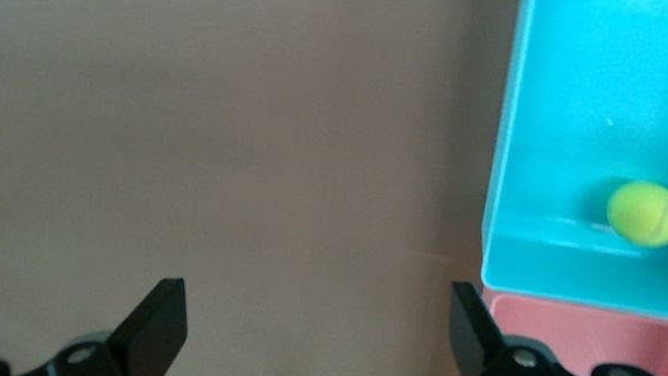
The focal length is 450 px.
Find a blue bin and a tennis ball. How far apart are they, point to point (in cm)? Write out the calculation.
Blue bin: pixel (613, 96), depth ≈ 49.0 cm
Tennis ball: pixel (645, 213), depth ≈ 47.9 cm
Gap across the image ≈ 12.9 cm
Depth gap = 49.0 - 47.9 = 1.1 cm
Distance = √(gap across the image² + depth gap²) = √(12.9² + 1.1²) = 12.9 cm
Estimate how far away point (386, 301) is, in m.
0.590
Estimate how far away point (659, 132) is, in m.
0.488
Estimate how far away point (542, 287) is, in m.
0.455
